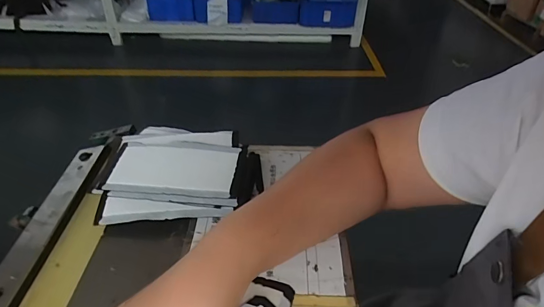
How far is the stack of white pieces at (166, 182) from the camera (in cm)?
40.3
